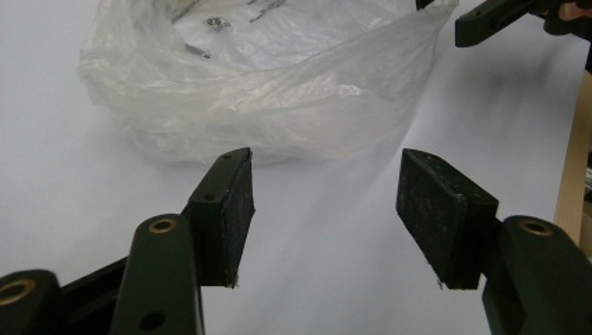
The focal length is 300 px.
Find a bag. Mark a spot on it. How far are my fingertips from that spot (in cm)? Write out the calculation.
Where the fingertips would meet: at (323, 173), depth ≈ 11.2 cm
Bag: at (279, 91), depth ≈ 17.3 cm
Ahead = object depth - fingertip depth = 17.3 - 11.2 = 6.1 cm
Right of the fingertips ≈ -1.9 cm
Down from the fingertips ≈ -4.5 cm
Total distance = √(ahead² + right² + down²) = √(6.1² + (-1.9)² + (-4.5)²) = 7.8 cm
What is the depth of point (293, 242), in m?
0.19
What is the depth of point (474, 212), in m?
0.07
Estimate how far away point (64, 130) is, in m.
0.20
